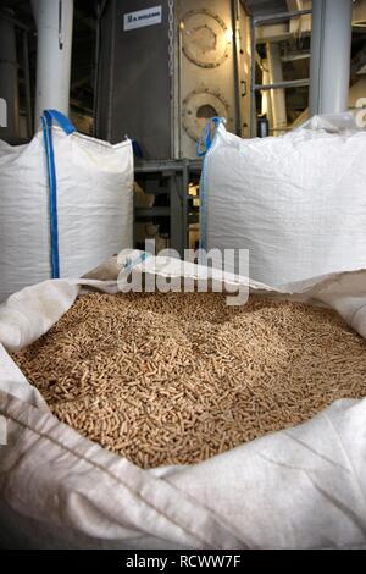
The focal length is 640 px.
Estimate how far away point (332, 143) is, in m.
3.191
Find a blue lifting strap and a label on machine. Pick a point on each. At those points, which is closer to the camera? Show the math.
Blue lifting strap: at (54, 178), depth ≈ 337.1 cm
Label on machine: at (143, 18), depth ≈ 474.3 cm
Comparison: 337.1 < 474.3
Closer to the camera: blue lifting strap
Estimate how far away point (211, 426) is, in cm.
212.6
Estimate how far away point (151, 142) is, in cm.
474.9
